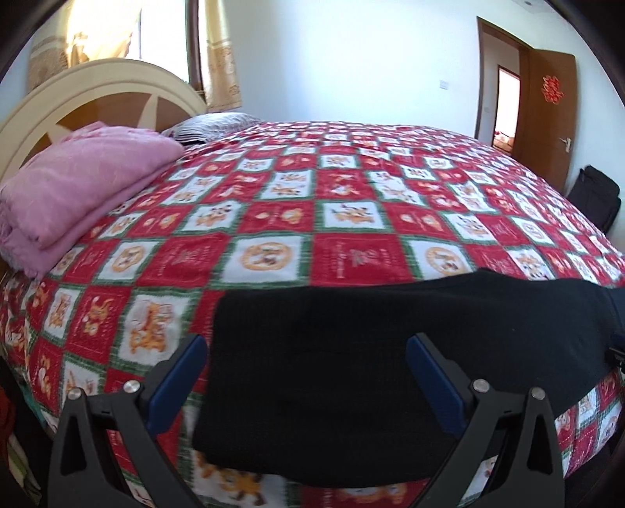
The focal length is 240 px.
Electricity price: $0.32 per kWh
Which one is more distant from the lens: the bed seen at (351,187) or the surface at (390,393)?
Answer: the bed seen at (351,187)
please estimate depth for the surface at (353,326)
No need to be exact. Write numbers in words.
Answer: sixteen centimetres
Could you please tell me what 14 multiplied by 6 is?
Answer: 14 multiplied by 6 is 84.
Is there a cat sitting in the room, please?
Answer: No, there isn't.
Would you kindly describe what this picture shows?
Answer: A gripper with two blue-padded jaws is in front of a black garment on a bed with a red, white and green patterned cover, in a room with pale walls and a brown door.
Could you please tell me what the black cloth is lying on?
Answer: The checkered bed cover
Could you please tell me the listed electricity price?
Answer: $0.32 per kWh
